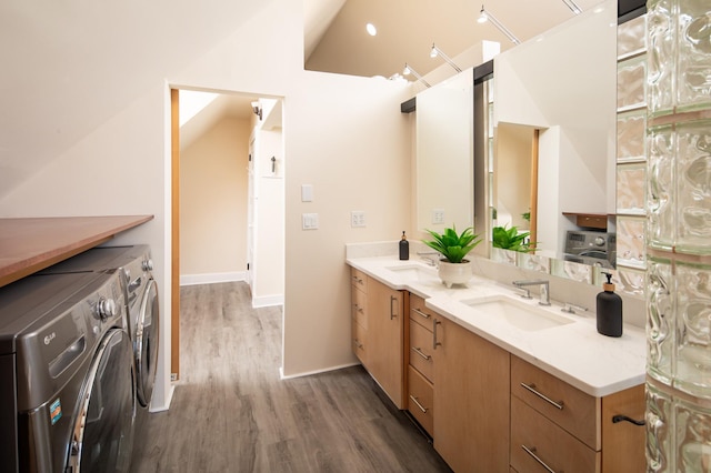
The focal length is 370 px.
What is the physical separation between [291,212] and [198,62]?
1045 mm

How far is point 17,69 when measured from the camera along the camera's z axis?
1.31 meters

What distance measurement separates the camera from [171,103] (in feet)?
7.73

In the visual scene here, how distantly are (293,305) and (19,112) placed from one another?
1.72m

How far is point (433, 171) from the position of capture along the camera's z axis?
2.53 m

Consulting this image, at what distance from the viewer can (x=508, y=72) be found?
6.20 ft

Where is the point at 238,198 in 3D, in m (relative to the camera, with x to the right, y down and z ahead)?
(-1.81, -0.59, 5.77)

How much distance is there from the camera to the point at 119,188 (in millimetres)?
2076

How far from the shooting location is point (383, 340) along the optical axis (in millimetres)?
2164

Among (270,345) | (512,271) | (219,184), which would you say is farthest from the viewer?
(219,184)

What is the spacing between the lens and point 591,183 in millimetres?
1471

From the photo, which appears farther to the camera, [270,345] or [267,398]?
[270,345]

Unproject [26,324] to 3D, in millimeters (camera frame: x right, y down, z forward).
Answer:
(-611, 164, 690)

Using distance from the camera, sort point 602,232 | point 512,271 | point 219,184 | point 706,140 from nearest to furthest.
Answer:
point 706,140
point 602,232
point 512,271
point 219,184

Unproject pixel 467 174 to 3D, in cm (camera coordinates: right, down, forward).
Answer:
(66, -37, 221)

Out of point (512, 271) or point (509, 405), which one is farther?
point (512, 271)

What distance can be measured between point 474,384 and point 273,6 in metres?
2.40

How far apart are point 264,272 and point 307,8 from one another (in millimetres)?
2760

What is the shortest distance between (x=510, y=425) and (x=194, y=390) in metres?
1.99

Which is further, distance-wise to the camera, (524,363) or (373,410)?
(373,410)

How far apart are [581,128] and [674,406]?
1291mm

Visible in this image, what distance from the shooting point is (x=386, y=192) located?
2.79m

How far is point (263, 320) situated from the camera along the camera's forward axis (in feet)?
12.6
